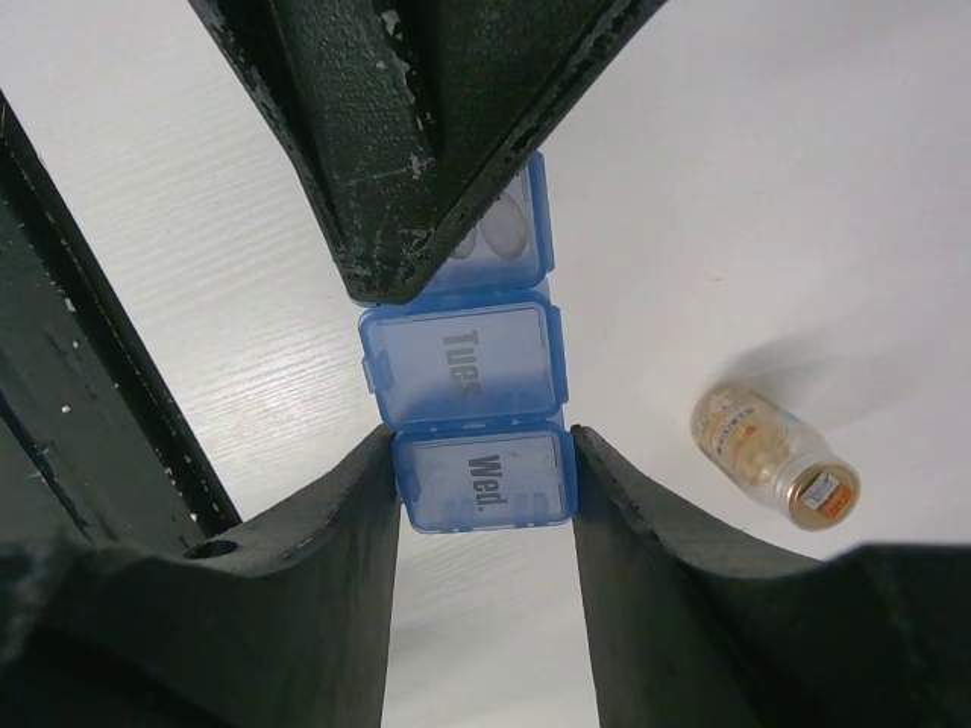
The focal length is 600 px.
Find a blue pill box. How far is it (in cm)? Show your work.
Position in the image: (452, 363)
Opposite edges: (364, 370), (562, 353)
Apparent span = sqrt((562 - 364)^2 + (370 - 353)^2) = 199 px
True span ≈ 4.0 cm
Distance = focal length * true span / apparent span = 600 * 4.0 / 199 = 12.1 cm
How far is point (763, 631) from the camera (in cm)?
4.9
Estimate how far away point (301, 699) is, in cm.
7.2
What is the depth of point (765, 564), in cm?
6.5
